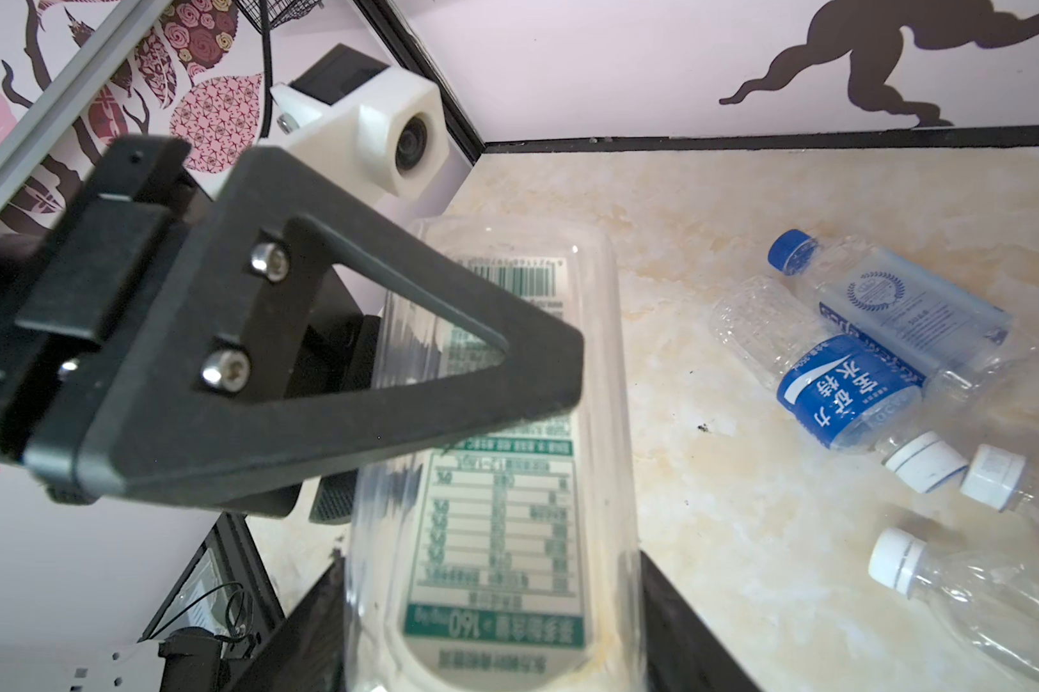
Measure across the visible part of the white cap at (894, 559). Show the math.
Actual size ~ 3.1 cm
Edge pixels: (885, 585), (905, 532)
Apparent size = sqrt((905 - 885)**2 + (585 - 532)**2) = 57 px
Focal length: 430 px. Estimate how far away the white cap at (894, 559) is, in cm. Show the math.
Depth = focal length * actual size / apparent size = 430 * 3.1 / 57 = 23.4 cm
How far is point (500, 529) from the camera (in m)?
0.077
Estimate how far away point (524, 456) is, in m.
0.083
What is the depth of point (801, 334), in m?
0.299
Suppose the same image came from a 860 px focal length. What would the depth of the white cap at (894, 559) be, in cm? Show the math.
Depth = focal length * actual size / apparent size = 860 * 3.1 / 57 = 46.8 cm
